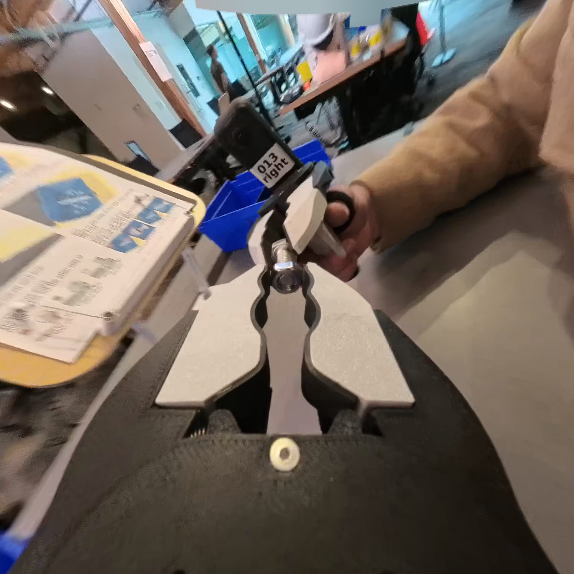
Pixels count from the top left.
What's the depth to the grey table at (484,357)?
The depth is 0.232 m.
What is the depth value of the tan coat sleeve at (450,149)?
The camera is 0.291 m from the tan coat sleeve at (450,149).
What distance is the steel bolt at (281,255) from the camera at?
Somewhere near 0.144 m.
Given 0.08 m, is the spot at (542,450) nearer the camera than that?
no
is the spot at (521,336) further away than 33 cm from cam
no
